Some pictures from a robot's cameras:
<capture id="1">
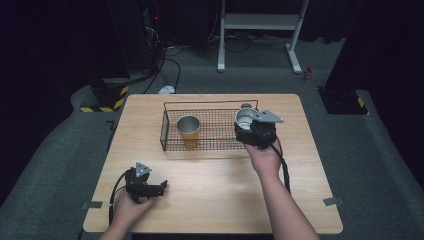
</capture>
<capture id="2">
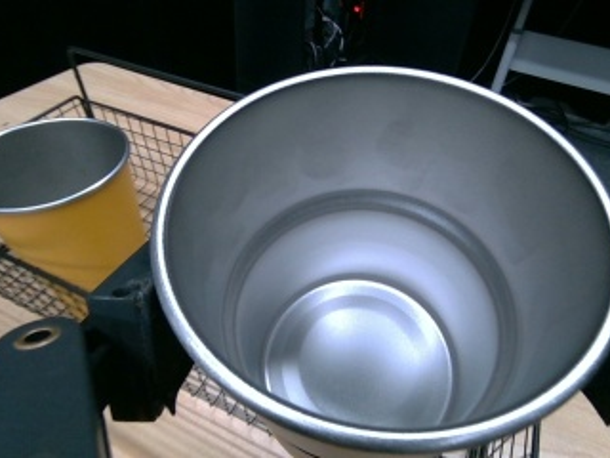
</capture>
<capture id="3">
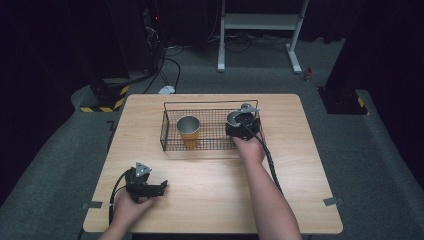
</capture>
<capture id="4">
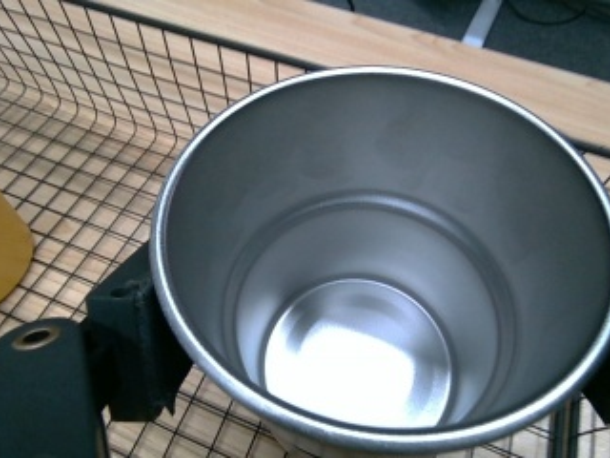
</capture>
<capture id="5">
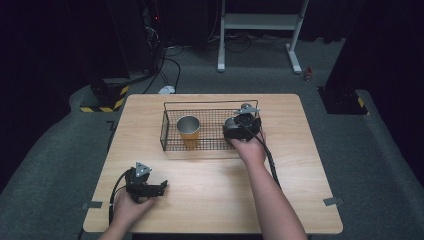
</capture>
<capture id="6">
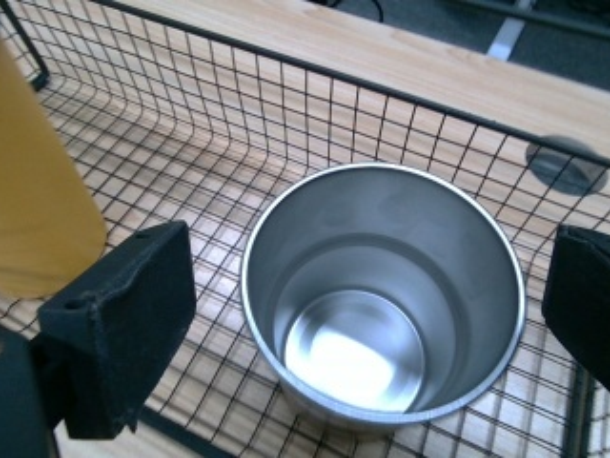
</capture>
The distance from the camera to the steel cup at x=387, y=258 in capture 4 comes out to 124 mm.
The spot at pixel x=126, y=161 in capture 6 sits 253 mm from the camera.
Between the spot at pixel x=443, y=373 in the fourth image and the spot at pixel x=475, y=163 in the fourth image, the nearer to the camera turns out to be the spot at pixel x=475, y=163 in the fourth image.
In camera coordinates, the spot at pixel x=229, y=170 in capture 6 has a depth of 246 mm.
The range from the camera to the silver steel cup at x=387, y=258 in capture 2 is 124 mm.
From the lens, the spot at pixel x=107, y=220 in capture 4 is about 208 mm away.
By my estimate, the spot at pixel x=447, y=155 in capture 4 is 94 mm from the camera.
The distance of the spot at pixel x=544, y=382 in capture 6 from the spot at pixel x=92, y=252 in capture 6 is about 219 mm.
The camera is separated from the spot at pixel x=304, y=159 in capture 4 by 98 mm.
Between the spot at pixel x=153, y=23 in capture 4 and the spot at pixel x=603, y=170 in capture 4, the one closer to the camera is the spot at pixel x=153, y=23 in capture 4.
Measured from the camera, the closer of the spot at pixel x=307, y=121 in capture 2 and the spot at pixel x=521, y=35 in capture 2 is the spot at pixel x=307, y=121 in capture 2.
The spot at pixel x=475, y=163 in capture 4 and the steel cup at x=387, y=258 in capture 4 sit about 43 mm from each other.
